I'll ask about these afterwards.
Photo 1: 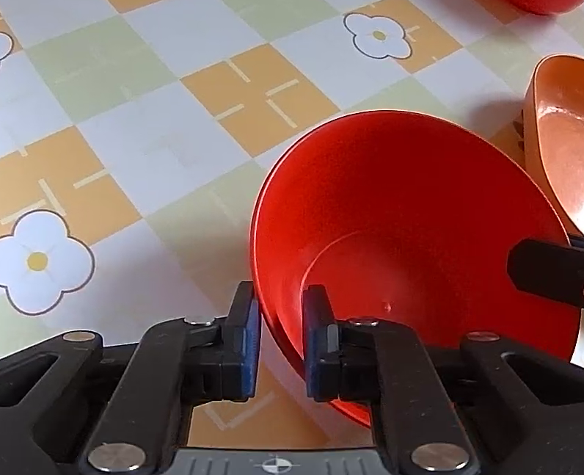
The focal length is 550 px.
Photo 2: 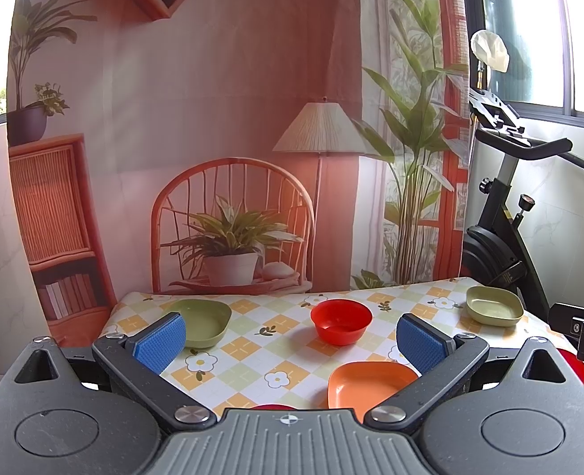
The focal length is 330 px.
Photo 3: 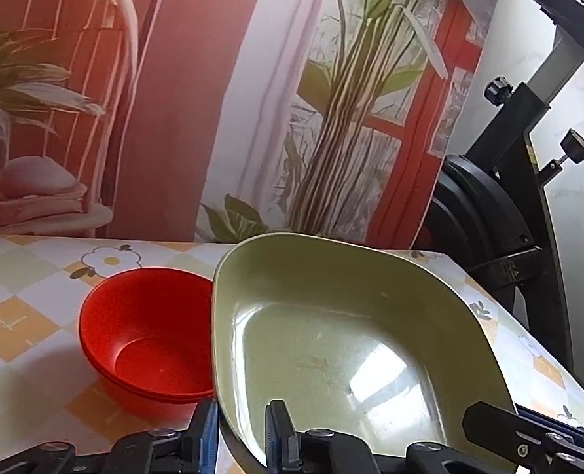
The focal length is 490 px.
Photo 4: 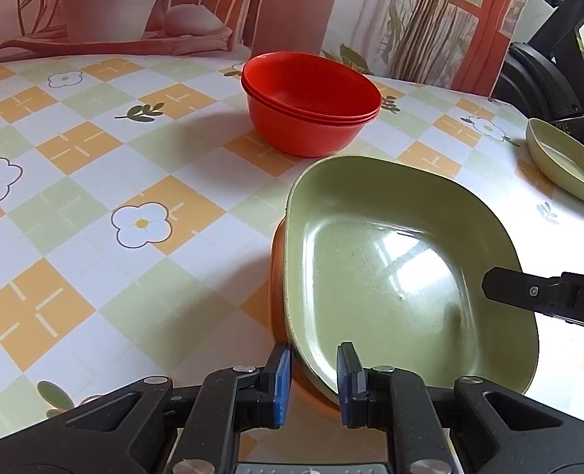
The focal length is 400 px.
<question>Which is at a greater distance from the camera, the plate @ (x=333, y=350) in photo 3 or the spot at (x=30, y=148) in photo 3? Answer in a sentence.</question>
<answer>Depth comparison of the plate @ (x=333, y=350) in photo 3 and the spot at (x=30, y=148) in photo 3: the farther is the spot at (x=30, y=148) in photo 3.</answer>
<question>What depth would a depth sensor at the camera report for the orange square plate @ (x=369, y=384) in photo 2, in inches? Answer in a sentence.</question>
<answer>The picture puts the orange square plate @ (x=369, y=384) in photo 2 at a depth of 19.8 inches.</answer>
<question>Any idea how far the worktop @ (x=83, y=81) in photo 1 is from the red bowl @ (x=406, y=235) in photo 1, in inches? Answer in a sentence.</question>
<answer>distance from the worktop @ (x=83, y=81) in photo 1 to the red bowl @ (x=406, y=235) in photo 1 is roughly 6.4 inches</answer>
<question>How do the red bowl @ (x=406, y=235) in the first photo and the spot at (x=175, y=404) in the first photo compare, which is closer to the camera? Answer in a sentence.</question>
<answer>Between the red bowl @ (x=406, y=235) in the first photo and the spot at (x=175, y=404) in the first photo, the one more in the foreground is the spot at (x=175, y=404) in the first photo.</answer>
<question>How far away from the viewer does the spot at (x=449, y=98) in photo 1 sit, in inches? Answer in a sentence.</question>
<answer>The range from the camera to the spot at (x=449, y=98) in photo 1 is 11.6 inches.</answer>
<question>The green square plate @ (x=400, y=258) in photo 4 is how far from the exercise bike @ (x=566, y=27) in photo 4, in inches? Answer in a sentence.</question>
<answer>The green square plate @ (x=400, y=258) in photo 4 lies at a distance from the exercise bike @ (x=566, y=27) in photo 4 of about 32.0 inches.</answer>
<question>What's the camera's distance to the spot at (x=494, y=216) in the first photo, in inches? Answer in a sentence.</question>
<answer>The camera is separated from the spot at (x=494, y=216) in the first photo by 7.9 inches.</answer>
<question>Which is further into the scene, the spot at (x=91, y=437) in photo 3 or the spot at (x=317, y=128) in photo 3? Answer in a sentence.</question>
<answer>Of the spot at (x=91, y=437) in photo 3 and the spot at (x=317, y=128) in photo 3, the one with the larger depth is the spot at (x=317, y=128) in photo 3.</answer>
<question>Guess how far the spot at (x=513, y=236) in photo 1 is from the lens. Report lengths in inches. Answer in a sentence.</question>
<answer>Looking through the camera, the spot at (x=513, y=236) in photo 1 is about 7.7 inches away.</answer>
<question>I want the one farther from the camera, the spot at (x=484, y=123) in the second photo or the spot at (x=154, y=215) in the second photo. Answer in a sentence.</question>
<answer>Of the two, the spot at (x=484, y=123) in the second photo and the spot at (x=154, y=215) in the second photo, the farther is the spot at (x=484, y=123) in the second photo.</answer>
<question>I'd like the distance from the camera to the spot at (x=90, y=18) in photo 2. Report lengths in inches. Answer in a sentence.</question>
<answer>As far as I can tell, the spot at (x=90, y=18) in photo 2 is 20.5 inches from the camera.</answer>
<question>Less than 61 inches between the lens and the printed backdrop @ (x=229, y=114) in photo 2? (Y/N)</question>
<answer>Y</answer>
